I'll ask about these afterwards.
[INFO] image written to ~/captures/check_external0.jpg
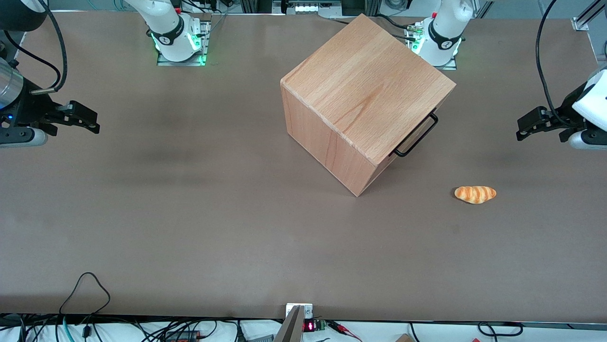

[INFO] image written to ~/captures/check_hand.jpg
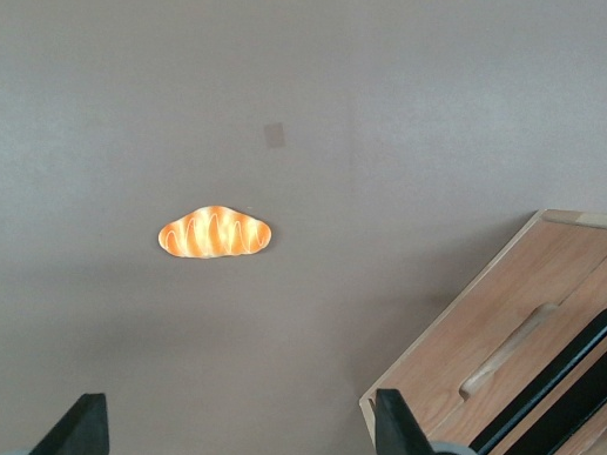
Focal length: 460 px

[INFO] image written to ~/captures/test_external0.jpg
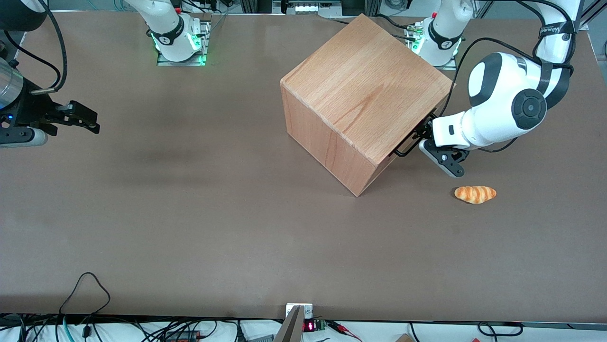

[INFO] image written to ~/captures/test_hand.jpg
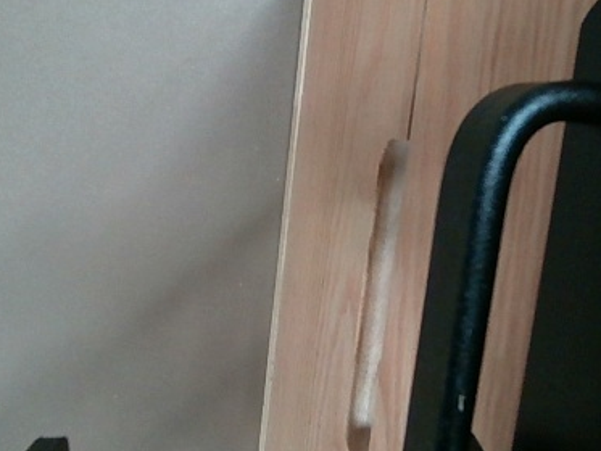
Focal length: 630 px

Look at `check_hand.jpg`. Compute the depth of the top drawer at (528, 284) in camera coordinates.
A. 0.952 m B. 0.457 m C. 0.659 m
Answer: B.
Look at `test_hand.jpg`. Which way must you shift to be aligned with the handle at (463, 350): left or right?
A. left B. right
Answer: B.
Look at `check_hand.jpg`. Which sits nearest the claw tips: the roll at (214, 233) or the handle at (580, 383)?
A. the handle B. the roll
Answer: A.
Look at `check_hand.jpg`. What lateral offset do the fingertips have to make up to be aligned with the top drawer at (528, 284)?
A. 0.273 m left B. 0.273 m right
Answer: B.
